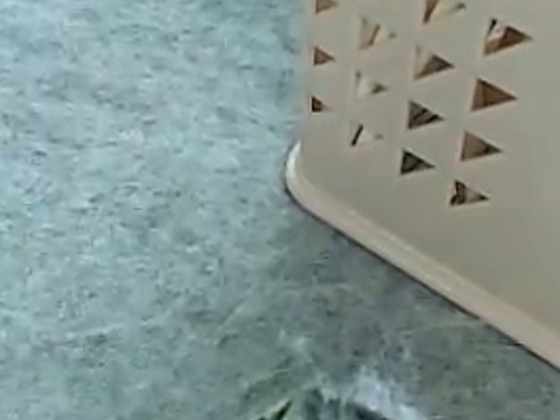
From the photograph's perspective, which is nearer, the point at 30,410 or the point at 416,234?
the point at 30,410

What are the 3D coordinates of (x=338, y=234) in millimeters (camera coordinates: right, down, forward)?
(16, 7, 264)

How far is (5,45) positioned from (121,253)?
0.308 ft

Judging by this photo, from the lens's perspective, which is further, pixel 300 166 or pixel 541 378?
pixel 300 166

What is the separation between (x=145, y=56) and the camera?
1.020 ft

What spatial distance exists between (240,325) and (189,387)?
21mm

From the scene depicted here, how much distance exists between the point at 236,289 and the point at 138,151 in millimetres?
58

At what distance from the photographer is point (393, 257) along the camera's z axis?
0.254 metres

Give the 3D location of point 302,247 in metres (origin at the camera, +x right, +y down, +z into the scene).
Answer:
(0.006, 0.010, 0.259)

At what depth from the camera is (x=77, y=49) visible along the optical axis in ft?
1.020

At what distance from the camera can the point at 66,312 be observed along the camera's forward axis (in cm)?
24.1

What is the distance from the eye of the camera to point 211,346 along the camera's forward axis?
23.5cm

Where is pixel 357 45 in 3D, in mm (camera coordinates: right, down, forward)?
(18, -38, 223)

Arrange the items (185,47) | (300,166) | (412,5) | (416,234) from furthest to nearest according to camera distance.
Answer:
1. (185,47)
2. (300,166)
3. (416,234)
4. (412,5)

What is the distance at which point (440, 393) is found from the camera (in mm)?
229

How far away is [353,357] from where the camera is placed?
0.235 m

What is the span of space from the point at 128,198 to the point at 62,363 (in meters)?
0.055

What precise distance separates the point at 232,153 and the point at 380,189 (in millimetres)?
54

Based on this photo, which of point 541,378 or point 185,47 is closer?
point 541,378

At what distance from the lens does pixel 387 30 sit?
214 mm

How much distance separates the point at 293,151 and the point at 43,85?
0.080 meters

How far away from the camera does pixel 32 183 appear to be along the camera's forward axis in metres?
0.271

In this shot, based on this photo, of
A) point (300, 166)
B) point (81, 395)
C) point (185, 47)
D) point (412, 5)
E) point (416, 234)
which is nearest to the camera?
point (412, 5)
